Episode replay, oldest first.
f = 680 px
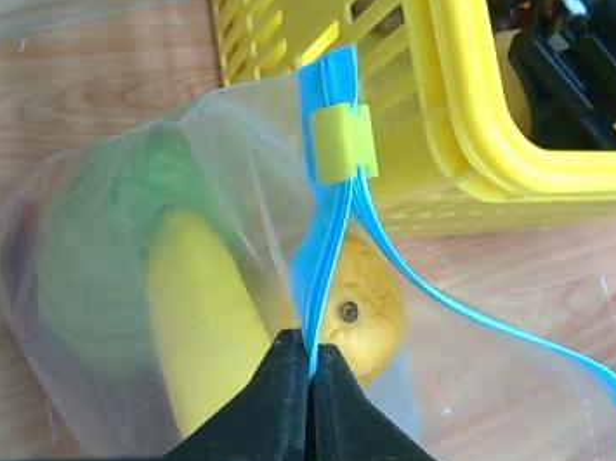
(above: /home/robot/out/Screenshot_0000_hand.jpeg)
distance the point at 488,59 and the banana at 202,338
4.4 inches
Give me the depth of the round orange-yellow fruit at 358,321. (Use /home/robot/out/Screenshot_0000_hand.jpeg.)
8.7 inches
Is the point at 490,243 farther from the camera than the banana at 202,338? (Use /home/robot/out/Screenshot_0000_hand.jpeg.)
Yep
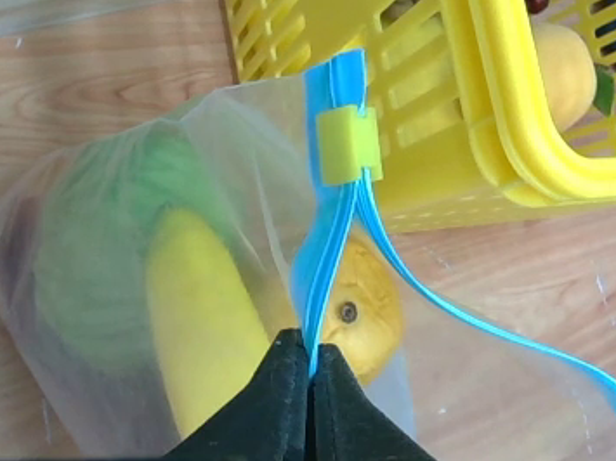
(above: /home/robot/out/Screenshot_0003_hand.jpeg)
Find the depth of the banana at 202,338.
8.0 inches
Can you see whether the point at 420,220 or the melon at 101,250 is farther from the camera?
The point at 420,220
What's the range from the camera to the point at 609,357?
20.7 inches
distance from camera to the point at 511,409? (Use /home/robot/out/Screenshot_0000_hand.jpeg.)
18.3 inches
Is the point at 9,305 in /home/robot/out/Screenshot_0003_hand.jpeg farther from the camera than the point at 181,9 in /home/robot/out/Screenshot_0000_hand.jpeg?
Nope
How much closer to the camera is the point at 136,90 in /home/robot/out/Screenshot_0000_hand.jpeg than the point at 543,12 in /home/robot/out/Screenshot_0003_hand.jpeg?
5.2 inches
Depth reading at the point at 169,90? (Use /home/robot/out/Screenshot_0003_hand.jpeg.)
15.8 inches
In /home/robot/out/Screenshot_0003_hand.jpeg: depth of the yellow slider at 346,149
4.9 inches
